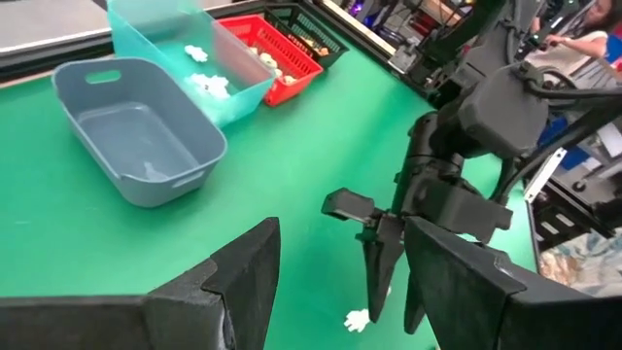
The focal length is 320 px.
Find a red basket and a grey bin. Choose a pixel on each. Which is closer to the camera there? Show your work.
Red basket: pixel (254, 30), depth ≈ 53.3 cm
Grey bin: pixel (150, 137), depth ≈ 35.2 cm
Depths: 35.2 < 53.3
Closer: grey bin
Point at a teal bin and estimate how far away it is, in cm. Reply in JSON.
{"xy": [158, 25], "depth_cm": 43.1}
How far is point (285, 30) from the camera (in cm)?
57.9
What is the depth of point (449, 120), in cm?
28.5
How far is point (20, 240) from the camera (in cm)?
24.3
